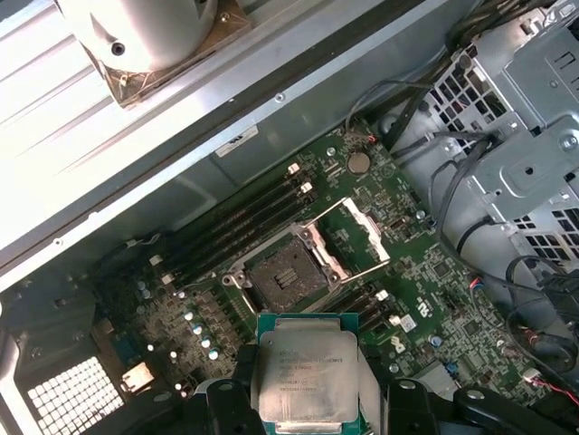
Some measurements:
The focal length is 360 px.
So how far away from us is point (369, 255) in this picture in centimetres? Roughly is fine. Leave out the unit.
Answer:
33
what is distance between point (121, 279) and point (169, 387)
Report lengths in centimetres. Roughly is fine. Leave out the unit.
Answer:
11
What's the z-distance of the cpu near (302, 372) from the camera in centimetres? Roughly is fine. Leave out the unit.
Answer:
16
What's the depth to point (169, 387) in centimetres? Roughly is fine. Leave out the unit.
Answer:
32
Say the depth of the board near (417, 301). Report lengths in centimetres. Roughly is fine. Leave out the unit.
Answer:
32
